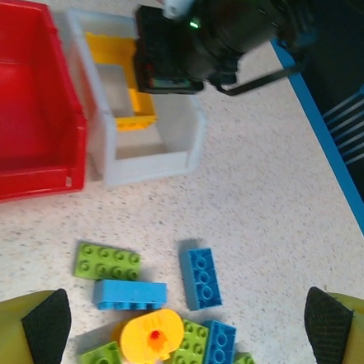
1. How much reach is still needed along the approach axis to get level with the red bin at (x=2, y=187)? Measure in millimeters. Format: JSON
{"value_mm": 168}
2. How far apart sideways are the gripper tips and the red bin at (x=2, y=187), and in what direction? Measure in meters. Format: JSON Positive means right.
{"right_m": -0.156}
